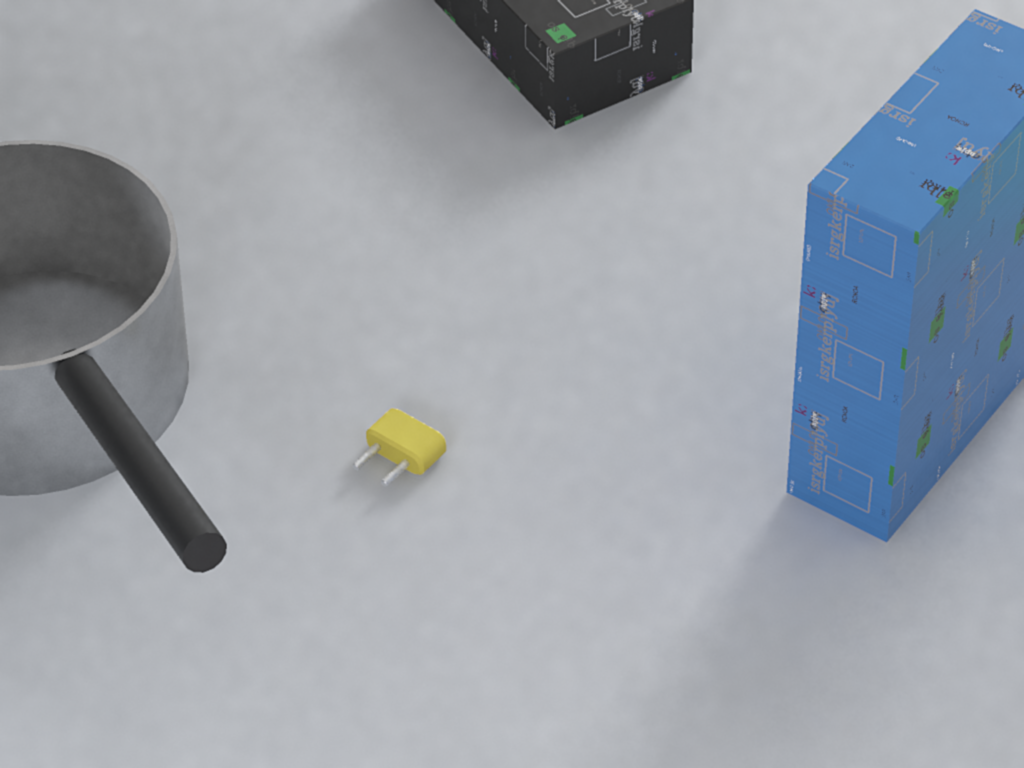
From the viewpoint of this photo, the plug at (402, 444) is 5.2 feet away.
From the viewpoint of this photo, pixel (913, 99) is 4.8 feet away.
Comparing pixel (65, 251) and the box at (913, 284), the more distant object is pixel (65, 251).
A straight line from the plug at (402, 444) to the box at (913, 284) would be 1.0 feet long.
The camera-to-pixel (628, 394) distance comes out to 5.4 feet.
